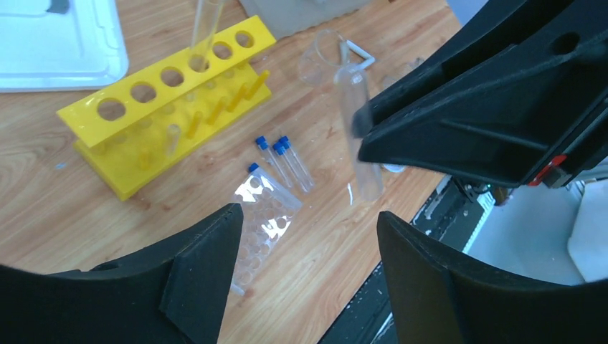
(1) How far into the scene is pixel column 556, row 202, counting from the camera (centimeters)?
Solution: 76.6 cm
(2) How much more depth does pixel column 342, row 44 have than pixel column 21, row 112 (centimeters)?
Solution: 22.1 cm
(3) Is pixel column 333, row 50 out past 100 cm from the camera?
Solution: nope
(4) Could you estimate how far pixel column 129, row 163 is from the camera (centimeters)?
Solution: 33.6 cm
